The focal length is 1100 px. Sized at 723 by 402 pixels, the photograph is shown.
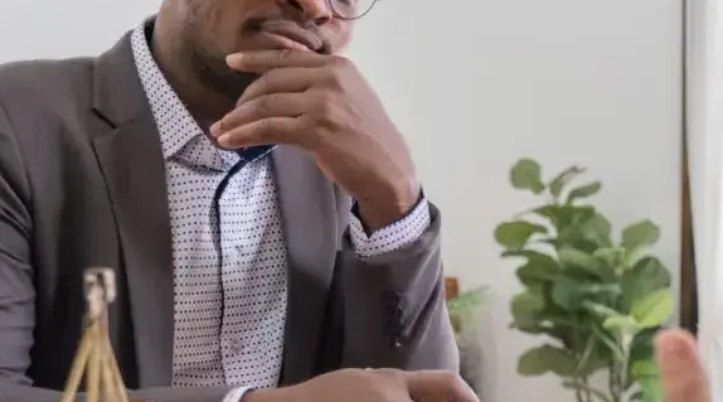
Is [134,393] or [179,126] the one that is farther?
[179,126]

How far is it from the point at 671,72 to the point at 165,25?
8.96 ft

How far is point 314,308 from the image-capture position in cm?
127

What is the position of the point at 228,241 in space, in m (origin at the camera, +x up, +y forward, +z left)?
(-0.05, 1.25, 0.15)

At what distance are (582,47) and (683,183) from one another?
25.2 inches

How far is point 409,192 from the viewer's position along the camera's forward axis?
1.20 m

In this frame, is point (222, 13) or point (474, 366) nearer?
point (222, 13)

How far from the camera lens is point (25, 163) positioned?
1.15 meters

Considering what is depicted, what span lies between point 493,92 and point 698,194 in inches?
39.1

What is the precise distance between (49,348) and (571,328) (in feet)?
8.50

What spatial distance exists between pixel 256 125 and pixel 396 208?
0.18 metres

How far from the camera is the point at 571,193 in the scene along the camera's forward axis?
3634 millimetres

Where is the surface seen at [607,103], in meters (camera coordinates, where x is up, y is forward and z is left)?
(0.35, 3.92, -0.88)

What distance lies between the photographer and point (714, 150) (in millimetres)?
3562

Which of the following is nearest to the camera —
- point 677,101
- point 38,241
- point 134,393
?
point 134,393

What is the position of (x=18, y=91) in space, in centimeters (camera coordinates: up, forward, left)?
(12, 122, 38)

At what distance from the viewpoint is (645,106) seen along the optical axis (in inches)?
150

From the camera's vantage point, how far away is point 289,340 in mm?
1268

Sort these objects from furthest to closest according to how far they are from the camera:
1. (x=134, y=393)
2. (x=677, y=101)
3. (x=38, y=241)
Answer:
(x=677, y=101), (x=38, y=241), (x=134, y=393)

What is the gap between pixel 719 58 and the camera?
140 inches

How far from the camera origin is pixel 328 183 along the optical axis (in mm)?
1376

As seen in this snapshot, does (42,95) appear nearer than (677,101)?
Yes

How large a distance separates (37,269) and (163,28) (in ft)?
1.27
